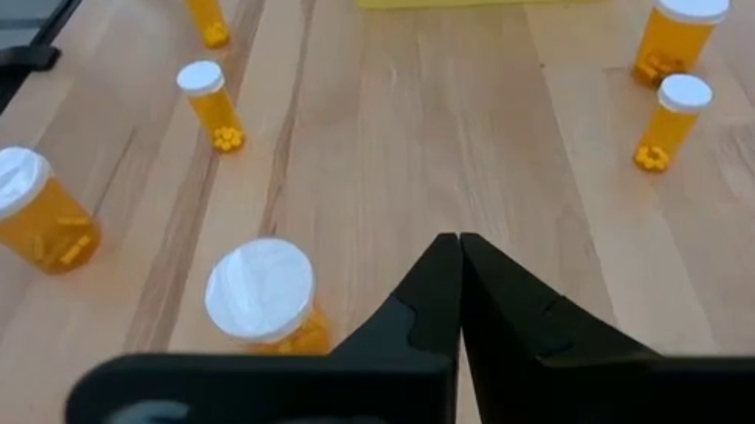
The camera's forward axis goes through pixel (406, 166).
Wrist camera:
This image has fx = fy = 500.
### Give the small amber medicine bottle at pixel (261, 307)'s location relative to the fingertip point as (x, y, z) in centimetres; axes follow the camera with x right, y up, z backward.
(-7.0, -3.9, -9.0)

